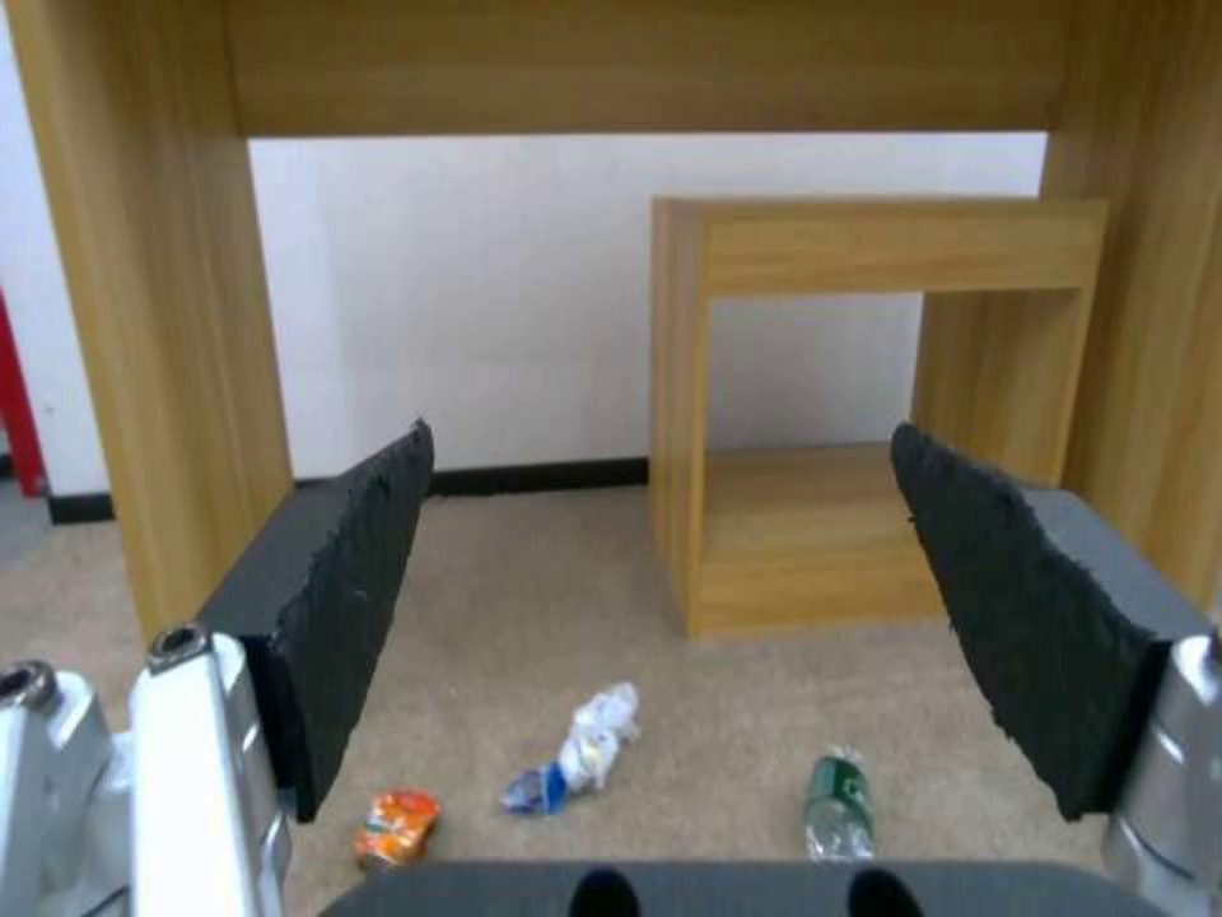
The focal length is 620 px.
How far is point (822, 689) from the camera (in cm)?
81.6
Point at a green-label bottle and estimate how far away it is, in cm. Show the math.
Pixel: (839, 804)
Edges: (803, 806), (869, 804)
Size in pixels = √((869 − 803)² + (806 − 804)²) = 66 px
Physical size ≈ 6.5 cm
Distance = focal length × physical size ÷ size in pixels = 620 × 6.5 ÷ 66 = 61.1 cm
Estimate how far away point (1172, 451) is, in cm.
82.1
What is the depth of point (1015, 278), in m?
0.823
